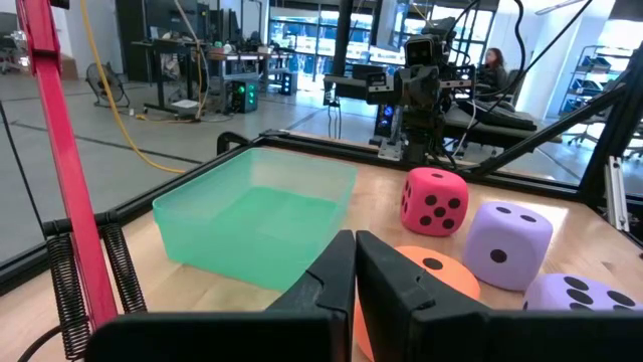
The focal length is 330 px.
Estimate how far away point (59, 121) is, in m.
0.195
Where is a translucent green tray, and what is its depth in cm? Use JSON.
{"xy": [251, 220], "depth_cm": 46.7}
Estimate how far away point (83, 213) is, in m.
0.177
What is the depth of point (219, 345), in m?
0.036
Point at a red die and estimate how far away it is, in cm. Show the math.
Location: (434, 195)
Endpoints: (402, 196), (466, 207)
Span in the image = sqrt((466 - 402)^2 + (207 - 196)^2) = 65 px
True span ≈ 9.4 cm
Depth = focal length * true span / span in the image = 330 * 9.4 / 65 = 47.7 cm
